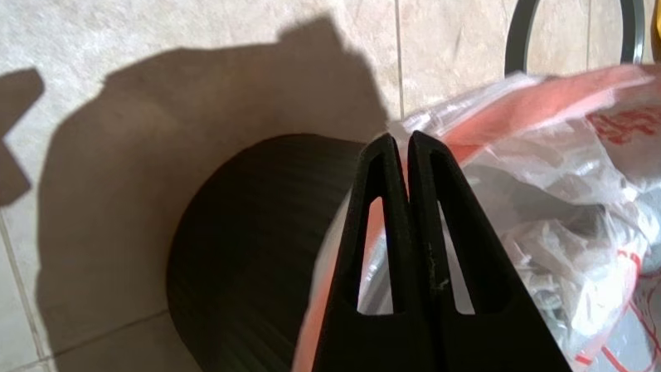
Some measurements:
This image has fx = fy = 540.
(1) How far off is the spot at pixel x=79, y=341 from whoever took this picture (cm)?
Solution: 35 cm.
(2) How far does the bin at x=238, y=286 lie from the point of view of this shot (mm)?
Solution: Roughly 288 mm from the viewpoint.
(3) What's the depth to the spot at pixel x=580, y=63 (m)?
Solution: The spot at pixel x=580, y=63 sits about 0.59 m away.
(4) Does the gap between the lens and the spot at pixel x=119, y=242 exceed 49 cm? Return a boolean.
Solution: false
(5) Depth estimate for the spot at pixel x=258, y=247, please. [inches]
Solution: Roughly 11 in from the viewpoint.
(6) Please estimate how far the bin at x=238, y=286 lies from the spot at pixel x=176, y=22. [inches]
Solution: Estimated: 7 in.
